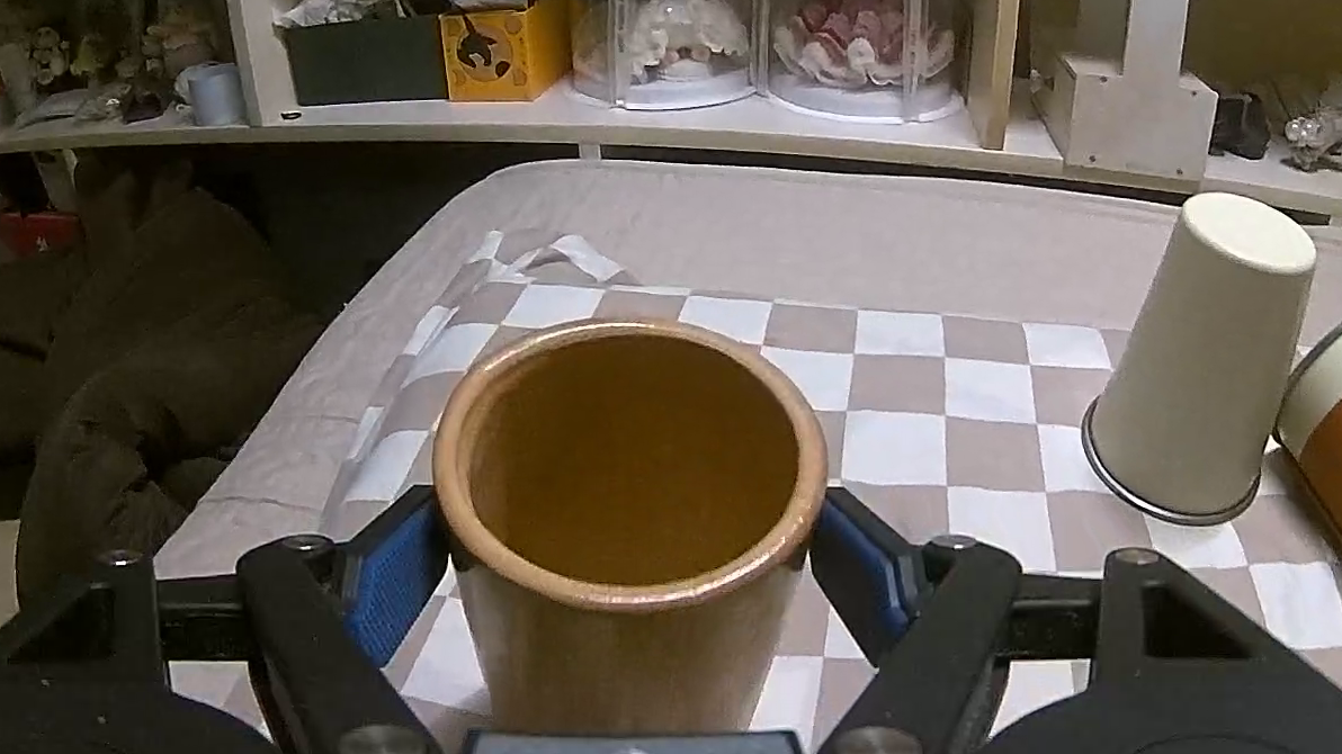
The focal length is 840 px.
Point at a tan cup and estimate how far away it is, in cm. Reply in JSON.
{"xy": [628, 478], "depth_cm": 17.1}
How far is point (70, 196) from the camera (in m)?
0.966
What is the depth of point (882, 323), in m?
0.383
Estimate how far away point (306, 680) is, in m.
0.068
